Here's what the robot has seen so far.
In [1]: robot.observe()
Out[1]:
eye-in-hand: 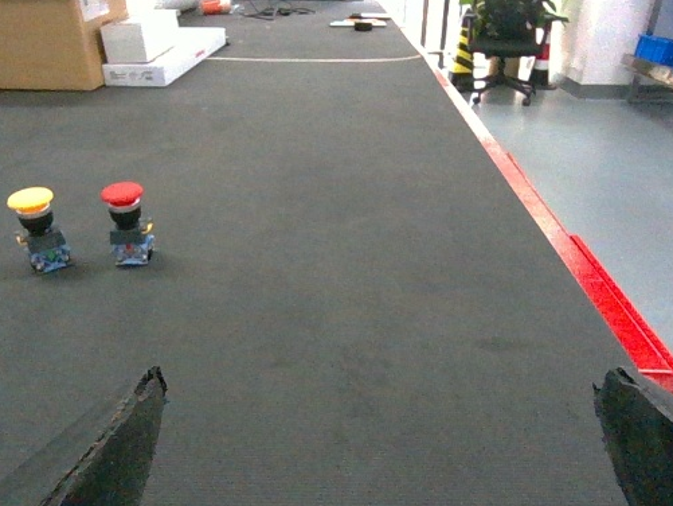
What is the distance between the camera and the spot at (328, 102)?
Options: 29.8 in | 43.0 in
43.0 in
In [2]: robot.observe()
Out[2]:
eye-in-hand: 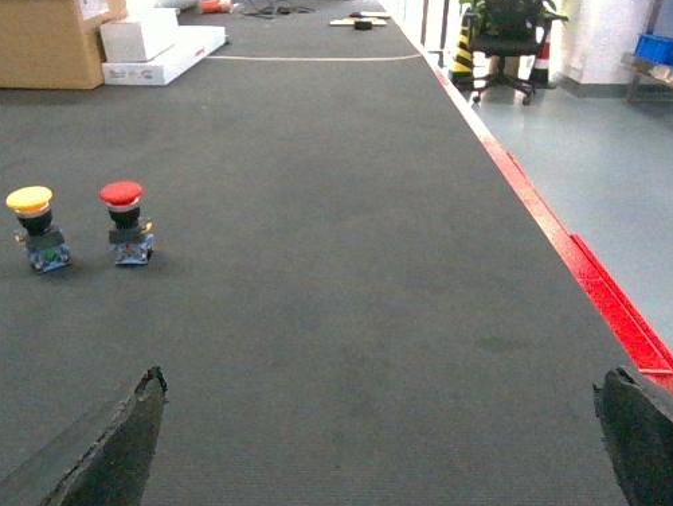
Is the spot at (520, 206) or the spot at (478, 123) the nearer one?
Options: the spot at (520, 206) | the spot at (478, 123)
the spot at (520, 206)
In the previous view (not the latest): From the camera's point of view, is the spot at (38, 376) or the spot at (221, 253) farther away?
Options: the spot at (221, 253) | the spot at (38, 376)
the spot at (221, 253)
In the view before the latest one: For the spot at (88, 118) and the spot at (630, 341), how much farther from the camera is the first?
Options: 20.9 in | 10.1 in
20.9 in
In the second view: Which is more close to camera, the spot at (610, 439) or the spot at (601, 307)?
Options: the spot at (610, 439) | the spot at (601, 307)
the spot at (610, 439)
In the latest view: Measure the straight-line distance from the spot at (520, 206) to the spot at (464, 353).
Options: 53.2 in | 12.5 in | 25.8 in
12.5 in
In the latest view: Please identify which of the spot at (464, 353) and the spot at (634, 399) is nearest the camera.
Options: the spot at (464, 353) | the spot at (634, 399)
the spot at (634, 399)
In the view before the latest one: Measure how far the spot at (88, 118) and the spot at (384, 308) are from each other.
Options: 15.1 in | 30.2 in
30.2 in
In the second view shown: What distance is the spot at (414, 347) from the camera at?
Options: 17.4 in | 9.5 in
17.4 in
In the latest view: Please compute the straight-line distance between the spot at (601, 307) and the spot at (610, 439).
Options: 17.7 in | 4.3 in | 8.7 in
17.7 in
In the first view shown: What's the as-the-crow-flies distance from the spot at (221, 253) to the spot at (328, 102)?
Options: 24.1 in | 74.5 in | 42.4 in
24.1 in
